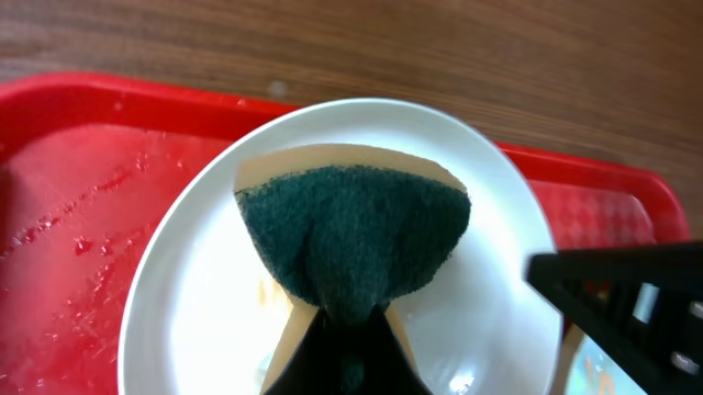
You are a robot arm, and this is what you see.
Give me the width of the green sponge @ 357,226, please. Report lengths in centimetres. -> The green sponge @ 357,226: about 4.8 cm.
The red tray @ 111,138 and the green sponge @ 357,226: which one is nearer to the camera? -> That's the green sponge.
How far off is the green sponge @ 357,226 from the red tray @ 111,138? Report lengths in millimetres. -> I get 118 mm.
